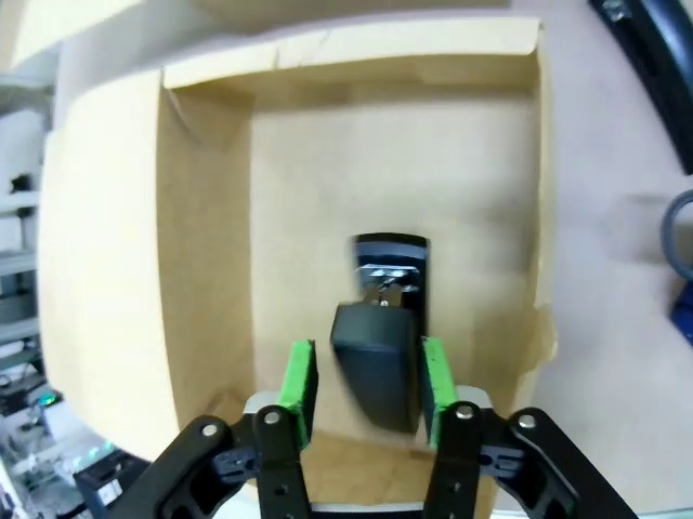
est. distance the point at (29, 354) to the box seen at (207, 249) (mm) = 2215
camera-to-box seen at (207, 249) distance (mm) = 231
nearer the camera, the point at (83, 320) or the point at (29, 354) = point at (83, 320)
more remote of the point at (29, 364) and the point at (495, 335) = point at (29, 364)
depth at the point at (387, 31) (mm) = 136
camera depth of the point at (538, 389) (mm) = 213
